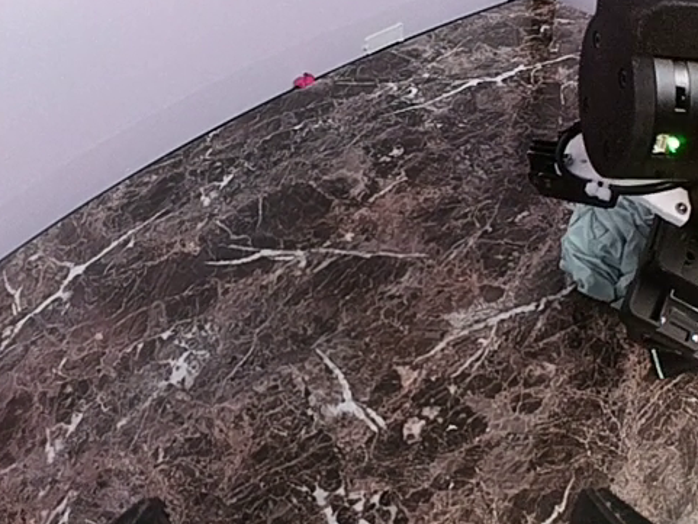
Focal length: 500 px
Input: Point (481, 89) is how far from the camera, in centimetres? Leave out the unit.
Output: 50.0
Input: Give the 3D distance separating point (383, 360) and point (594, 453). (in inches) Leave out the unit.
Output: 5.6
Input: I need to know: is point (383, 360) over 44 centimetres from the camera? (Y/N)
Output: N
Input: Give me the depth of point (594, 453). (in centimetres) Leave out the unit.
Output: 25.1
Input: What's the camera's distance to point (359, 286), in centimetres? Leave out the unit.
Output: 35.2
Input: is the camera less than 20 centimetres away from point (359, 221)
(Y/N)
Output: N
